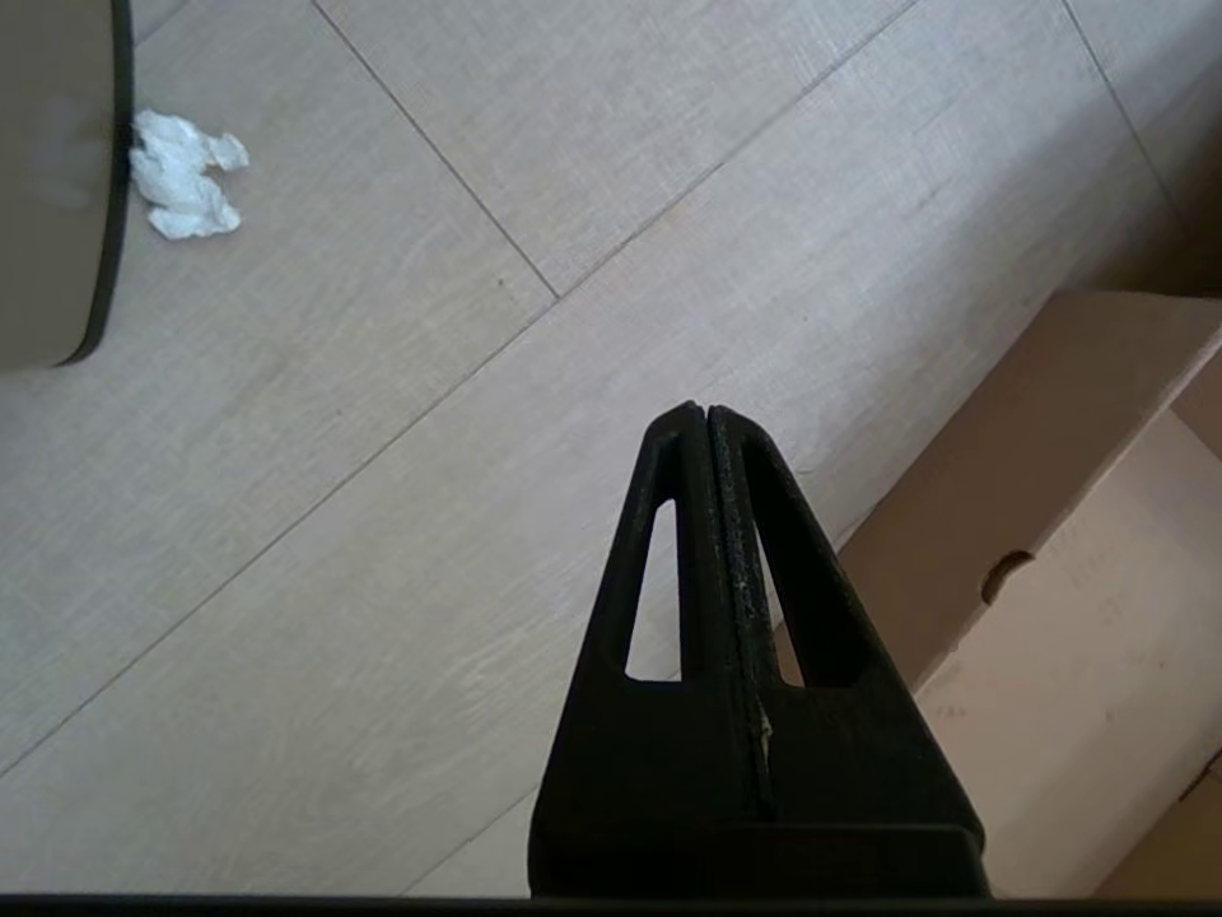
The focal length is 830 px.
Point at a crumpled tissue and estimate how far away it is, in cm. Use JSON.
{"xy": [183, 176], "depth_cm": 39.6}
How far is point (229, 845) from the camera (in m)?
0.503
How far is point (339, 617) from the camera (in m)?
0.478
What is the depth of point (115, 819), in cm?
48.8
